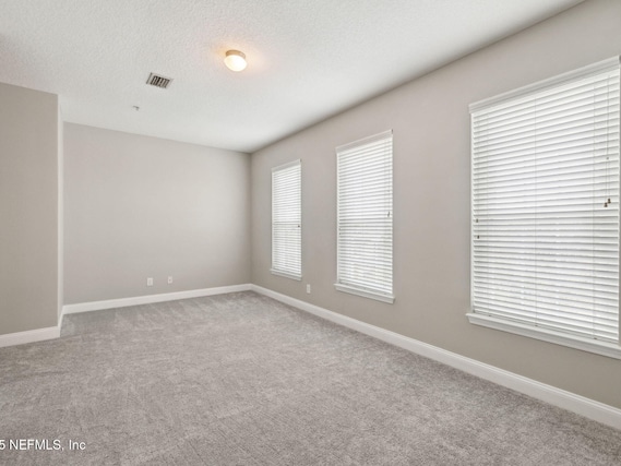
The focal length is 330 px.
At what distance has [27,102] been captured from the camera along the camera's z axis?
12.1ft

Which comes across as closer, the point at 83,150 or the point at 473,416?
the point at 473,416

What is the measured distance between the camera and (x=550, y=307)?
7.69 feet

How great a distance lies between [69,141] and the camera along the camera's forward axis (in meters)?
4.89

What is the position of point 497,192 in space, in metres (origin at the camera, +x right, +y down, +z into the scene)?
(1.52, -0.33, 2.65)

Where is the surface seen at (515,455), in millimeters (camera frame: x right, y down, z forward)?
(1141, 1238, 1815)

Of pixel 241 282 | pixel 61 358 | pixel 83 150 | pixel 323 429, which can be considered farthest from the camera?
pixel 241 282

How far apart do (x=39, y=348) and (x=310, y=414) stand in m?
3.11

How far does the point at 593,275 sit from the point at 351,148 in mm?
2740

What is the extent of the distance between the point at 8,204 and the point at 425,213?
14.4ft

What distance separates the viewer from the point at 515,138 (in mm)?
2534

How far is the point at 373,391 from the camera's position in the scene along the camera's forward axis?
8.34 ft

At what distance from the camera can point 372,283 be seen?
12.6 ft

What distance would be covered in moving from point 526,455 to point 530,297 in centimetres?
109

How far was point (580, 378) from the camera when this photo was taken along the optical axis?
220cm

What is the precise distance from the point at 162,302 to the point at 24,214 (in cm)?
241

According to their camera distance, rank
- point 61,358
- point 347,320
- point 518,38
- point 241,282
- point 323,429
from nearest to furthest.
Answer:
point 323,429, point 518,38, point 61,358, point 347,320, point 241,282

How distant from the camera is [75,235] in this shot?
4.95 meters

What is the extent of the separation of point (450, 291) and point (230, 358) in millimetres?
2182

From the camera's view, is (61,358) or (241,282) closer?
(61,358)

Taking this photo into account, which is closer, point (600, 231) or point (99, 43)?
point (600, 231)

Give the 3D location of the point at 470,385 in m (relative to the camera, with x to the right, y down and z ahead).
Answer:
(1.28, 1.22, 2.62)

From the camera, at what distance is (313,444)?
6.30 feet
